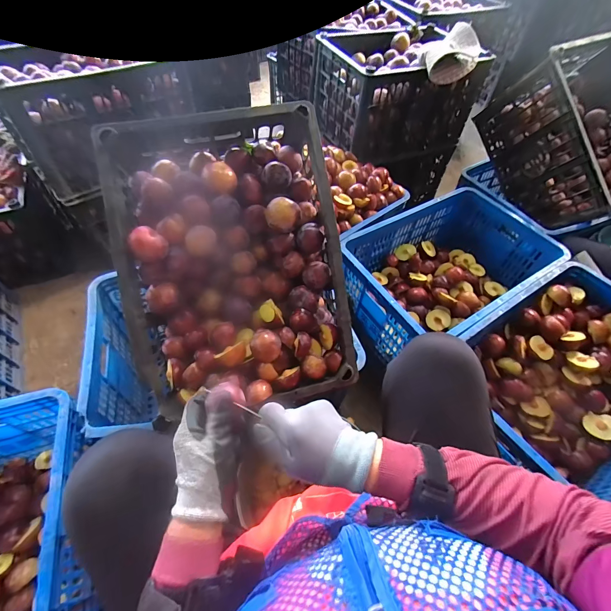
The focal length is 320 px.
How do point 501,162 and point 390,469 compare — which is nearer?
point 390,469

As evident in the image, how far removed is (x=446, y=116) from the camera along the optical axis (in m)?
1.08

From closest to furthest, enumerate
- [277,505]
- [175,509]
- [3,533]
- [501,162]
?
[175,509] → [277,505] → [3,533] → [501,162]

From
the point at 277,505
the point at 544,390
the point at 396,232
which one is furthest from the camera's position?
the point at 396,232

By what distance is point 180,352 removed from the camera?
1.943 ft

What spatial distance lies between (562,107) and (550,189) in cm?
23.4

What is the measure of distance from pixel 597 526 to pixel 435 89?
1.10 meters

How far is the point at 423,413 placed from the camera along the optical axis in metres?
0.50

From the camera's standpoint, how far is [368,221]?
89.0 cm

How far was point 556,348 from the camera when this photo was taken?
2.530 feet

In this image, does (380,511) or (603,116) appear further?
(603,116)

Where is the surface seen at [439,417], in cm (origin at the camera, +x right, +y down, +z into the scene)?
(20.3, 16.9, 48.2)

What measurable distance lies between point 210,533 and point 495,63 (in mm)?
2498

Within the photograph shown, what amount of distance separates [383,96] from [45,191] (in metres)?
1.08

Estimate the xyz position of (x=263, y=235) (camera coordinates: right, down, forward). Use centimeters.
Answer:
(-7.6, -12.6, 57.3)

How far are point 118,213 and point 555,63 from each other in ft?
3.63

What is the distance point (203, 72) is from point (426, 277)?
1.13 m

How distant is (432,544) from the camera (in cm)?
25.0

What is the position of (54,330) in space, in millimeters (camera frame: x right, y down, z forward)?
(-840, 84, 1066)

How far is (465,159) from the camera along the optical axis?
5.448 feet

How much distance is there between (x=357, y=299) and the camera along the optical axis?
2.892ft

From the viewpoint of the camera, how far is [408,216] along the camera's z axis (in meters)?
0.93

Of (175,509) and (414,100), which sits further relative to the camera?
(414,100)
